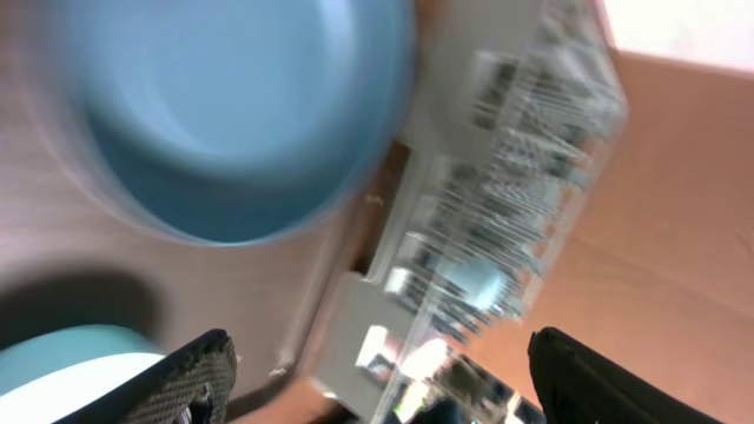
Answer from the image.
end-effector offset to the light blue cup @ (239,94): 0.088 meters left; 0.033 meters up; 0.179 meters forward
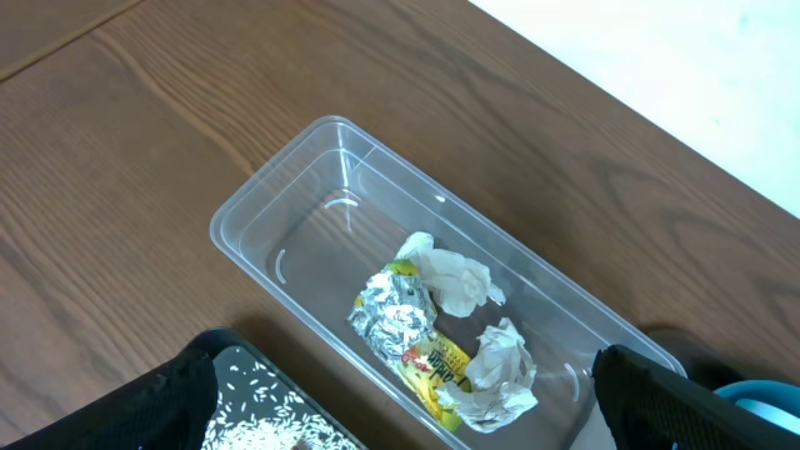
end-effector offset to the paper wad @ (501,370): 0.078 meters right; 0.169 meters down; 0.164 meters forward
